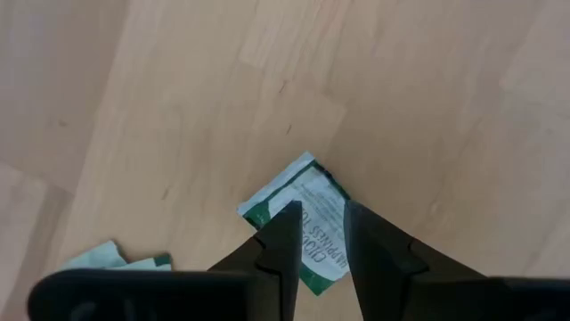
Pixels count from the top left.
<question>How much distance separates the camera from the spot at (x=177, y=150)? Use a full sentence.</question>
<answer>The camera sees the spot at (x=177, y=150) at a depth of 4.6 inches.</answer>
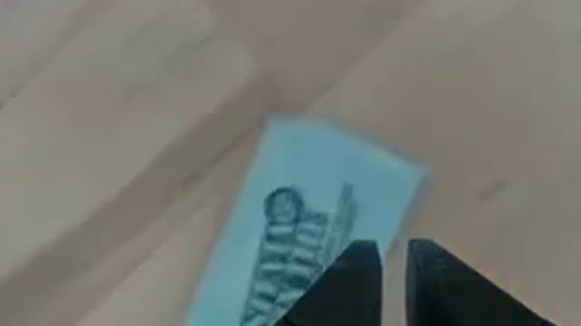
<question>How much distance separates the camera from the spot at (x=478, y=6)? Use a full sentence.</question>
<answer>The camera sees the spot at (x=478, y=6) at a depth of 4.9 inches.</answer>
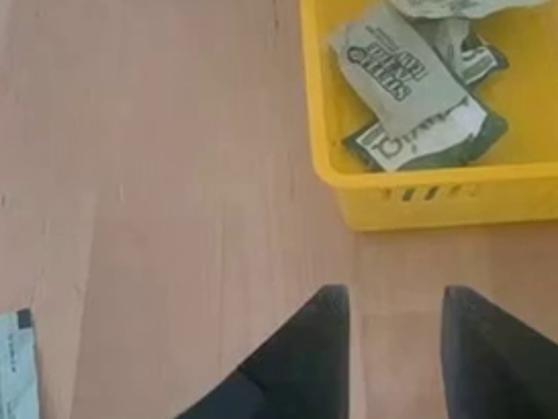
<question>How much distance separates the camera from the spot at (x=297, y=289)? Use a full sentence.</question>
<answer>The camera sees the spot at (x=297, y=289) at a depth of 8.9 inches.</answer>
